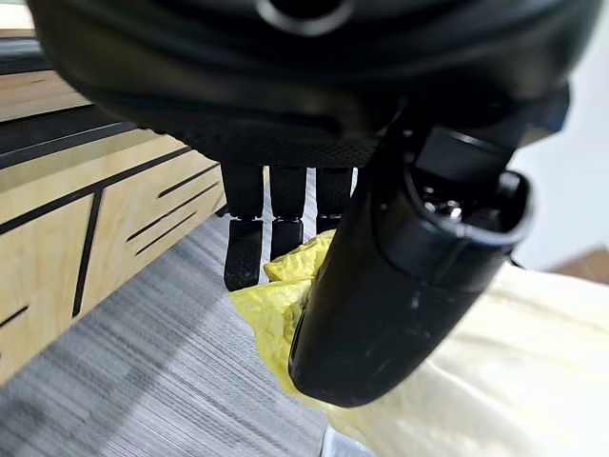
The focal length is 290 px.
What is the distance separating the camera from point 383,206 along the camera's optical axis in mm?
55

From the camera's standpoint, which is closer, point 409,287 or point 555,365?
point 409,287

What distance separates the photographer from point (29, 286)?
357 mm

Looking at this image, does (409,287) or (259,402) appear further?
(259,402)

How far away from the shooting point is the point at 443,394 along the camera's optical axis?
0.085 m

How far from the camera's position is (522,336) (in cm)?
10.4

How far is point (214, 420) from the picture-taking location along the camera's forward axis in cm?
69.1

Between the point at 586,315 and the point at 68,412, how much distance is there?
0.793 metres

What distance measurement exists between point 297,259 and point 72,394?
713mm

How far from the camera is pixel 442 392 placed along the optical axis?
0.085m

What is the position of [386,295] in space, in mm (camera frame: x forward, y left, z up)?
(62, -14, -12)

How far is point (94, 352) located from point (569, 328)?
0.808 meters

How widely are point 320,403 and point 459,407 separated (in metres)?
0.041

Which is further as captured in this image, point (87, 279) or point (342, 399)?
point (87, 279)

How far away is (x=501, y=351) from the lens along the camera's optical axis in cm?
9.8

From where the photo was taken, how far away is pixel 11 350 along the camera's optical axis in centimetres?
44.6

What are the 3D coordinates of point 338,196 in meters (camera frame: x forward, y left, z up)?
(0.142, -0.009, 0.022)
